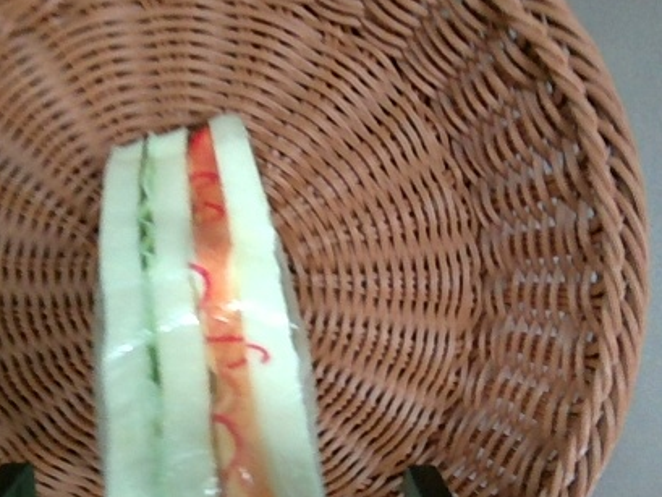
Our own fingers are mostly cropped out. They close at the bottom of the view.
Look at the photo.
How would you describe where the wrapped sandwich at (211, 416) is, relative to the fingers, on all three gripper axes?
left by 0.2 centimeters / up by 2.1 centimeters / back by 1.0 centimeters
